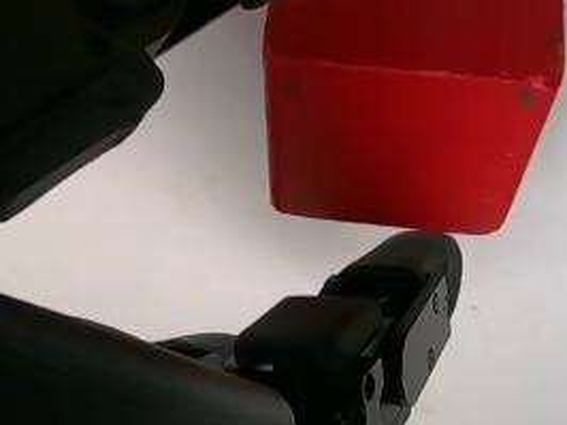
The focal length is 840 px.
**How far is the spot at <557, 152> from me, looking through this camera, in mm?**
228 millimeters

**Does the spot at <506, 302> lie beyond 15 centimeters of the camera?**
yes

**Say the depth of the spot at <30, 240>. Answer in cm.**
31.4 centimeters

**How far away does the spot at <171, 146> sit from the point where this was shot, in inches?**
9.8 inches

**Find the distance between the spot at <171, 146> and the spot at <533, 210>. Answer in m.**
0.110 meters

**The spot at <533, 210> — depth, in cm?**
25.6 centimeters

